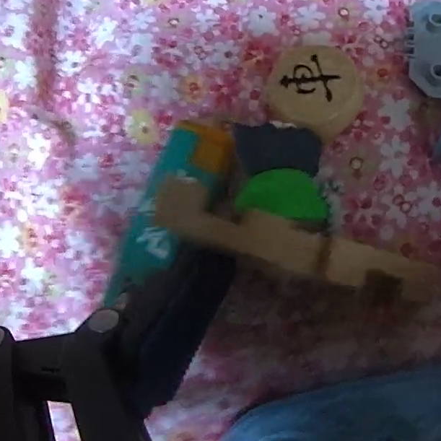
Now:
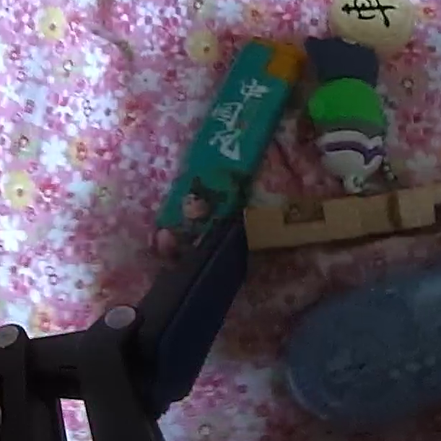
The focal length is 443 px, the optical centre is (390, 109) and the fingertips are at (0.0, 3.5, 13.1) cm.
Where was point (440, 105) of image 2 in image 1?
[392, 188]
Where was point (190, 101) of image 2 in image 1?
[127, 189]
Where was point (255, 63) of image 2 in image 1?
[181, 153]
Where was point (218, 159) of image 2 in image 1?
[146, 258]
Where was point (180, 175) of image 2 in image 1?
[115, 271]
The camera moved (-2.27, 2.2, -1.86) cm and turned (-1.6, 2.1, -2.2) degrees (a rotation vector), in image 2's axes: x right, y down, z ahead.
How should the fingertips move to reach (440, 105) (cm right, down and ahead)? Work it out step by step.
Match in image 1: (392, 188)
Lens distortion: small
With the camera's turn undone = (392, 188) rotated by (1.6, -2.1, 2.2) degrees = (373, 175)
Disparity in y = 175 - 105 = 70 px
Pixels from centre = 175 - 109 = 66 px
Depth = (focal length * move down - pixels from centre * move ahead) / disparity = (443 * 2.2 - 66 * (-1.86)) / 70 = (974.6 - (-122.76)) / 70 = 1097.36 / 70 = 15.7 cm
Right of the camera = (x - centre x) * depth / focal length = (440 - 390) * 15.7 / 443 = 1.8 cm
Down from the camera = (y - centre y) * depth / focal length = (105 - 109) * 15.7 / 443 = -0.1 cm
From the fingertips = (right, down, depth) - fingertips = (1.8, -0.1, 15.7) - (0.0, 3.5, 13.1) = (1.8, -3.6, 2.6) cm
Would the fingertips close on that exact spot? no
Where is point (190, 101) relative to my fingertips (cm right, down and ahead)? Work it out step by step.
Match in image 1: (127, 189)
Lens distortion: too large to triangulate
Estimated depth ≈ 14.1 cm
Right of the camera ≈ -6.8 cm
Down from the camera ≈ -0.3 cm
From the fingertips = (right, down, depth) - fingertips = (-6.8, -0.3, 14.1) - (0.0, 3.5, 13.1) = (-6.8, -3.8, 1.0) cm
Would the fingertips close on that exact spot? no
